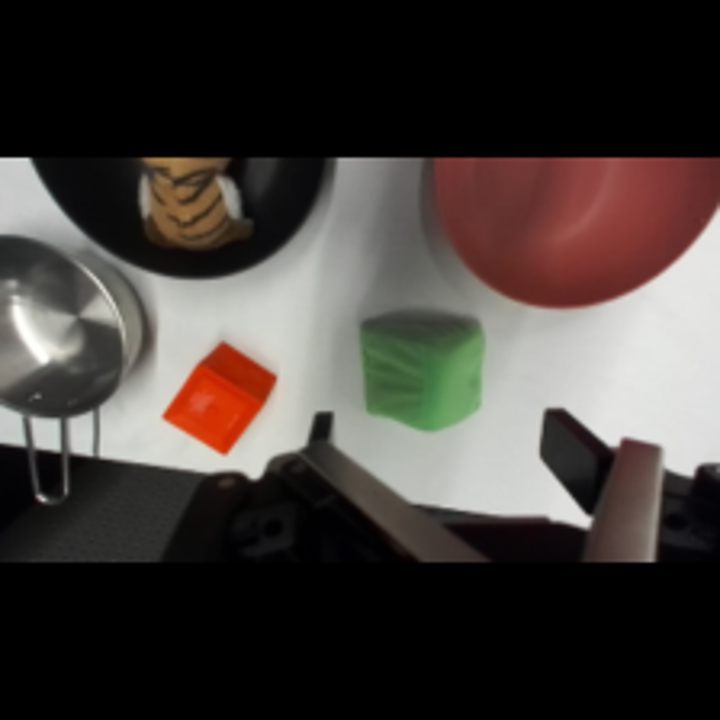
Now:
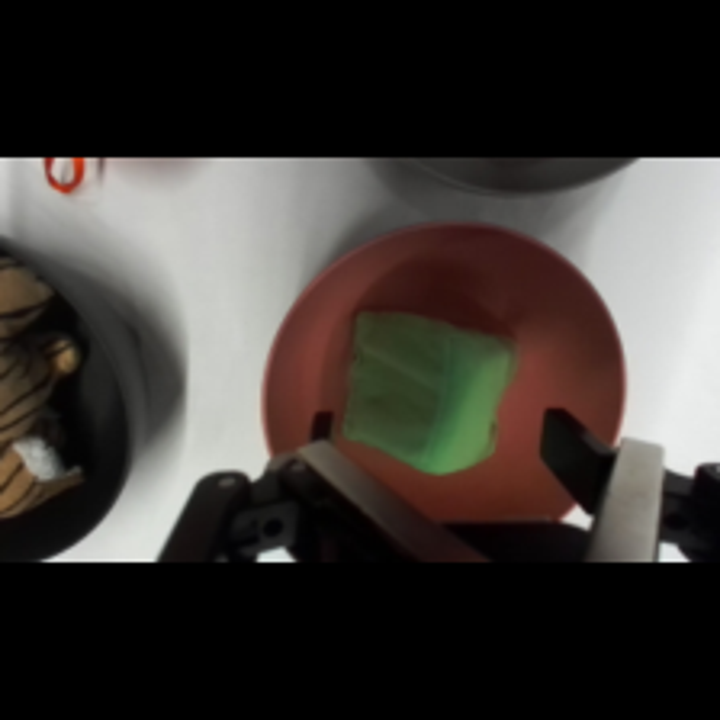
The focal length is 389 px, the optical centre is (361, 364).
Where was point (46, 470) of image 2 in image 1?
[235, 209]
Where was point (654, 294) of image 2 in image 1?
out of view
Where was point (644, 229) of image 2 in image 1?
out of view
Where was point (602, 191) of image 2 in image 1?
out of view
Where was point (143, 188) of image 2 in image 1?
out of view
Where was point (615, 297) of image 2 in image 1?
out of view
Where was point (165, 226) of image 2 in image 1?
out of view
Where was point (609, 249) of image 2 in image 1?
out of view
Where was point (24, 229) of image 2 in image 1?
out of view
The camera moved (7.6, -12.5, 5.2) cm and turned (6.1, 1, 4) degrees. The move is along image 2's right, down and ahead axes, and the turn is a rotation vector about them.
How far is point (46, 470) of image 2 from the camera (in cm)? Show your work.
Same point in image 1: (235, 209)
Lens distortion: small
Corrected for the turn = (235, 209) rotated by (-6.1, -1, -4) degrees = (223, 263)
Shift in y = 263 - 470 = -207 px
Pixels from centre = 263 - 364 = -101 px
Depth = (focal length * move down - pixels from centre * move ahead) / shift = (389 * (-12.5) - (-101) * 5.2) / (-207) = (-4862.5 - (-525.2)) / (-207) = -4337.3 / (-207) = 21.0 cm
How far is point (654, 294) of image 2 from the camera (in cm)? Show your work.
Same point in image 1: out of view, so can't triangulate
Estimated depth: about 23.6 cm
